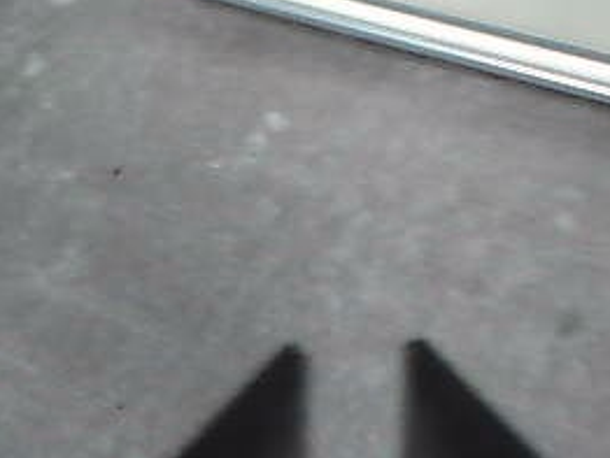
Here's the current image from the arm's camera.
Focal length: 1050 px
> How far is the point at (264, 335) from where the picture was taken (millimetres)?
377 mm
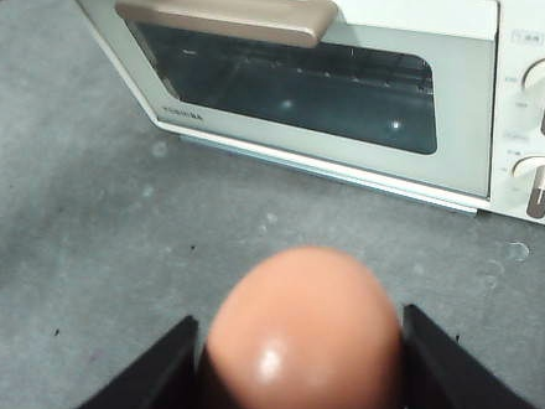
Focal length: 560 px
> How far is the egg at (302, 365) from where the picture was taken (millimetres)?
97 mm
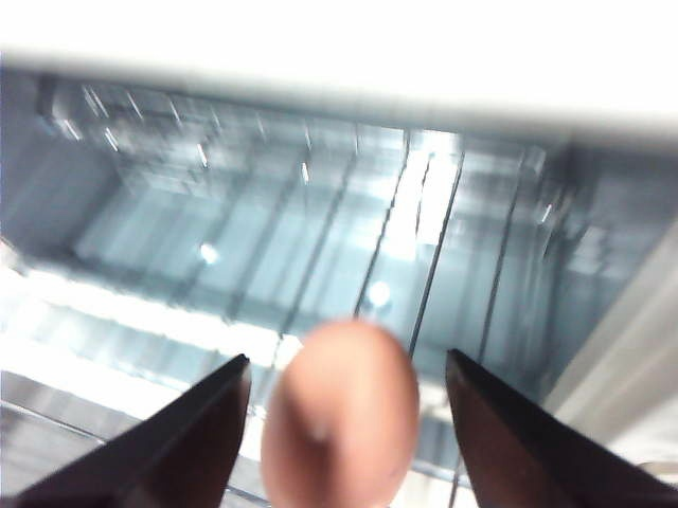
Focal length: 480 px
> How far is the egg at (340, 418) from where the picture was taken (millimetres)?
113 mm
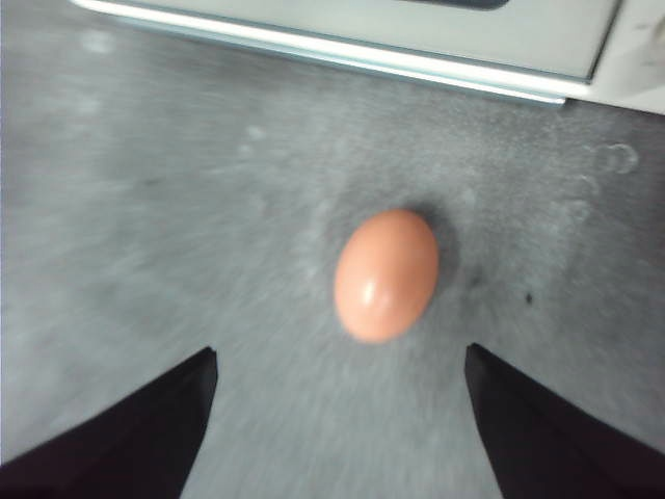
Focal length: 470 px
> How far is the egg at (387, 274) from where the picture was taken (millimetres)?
192 mm
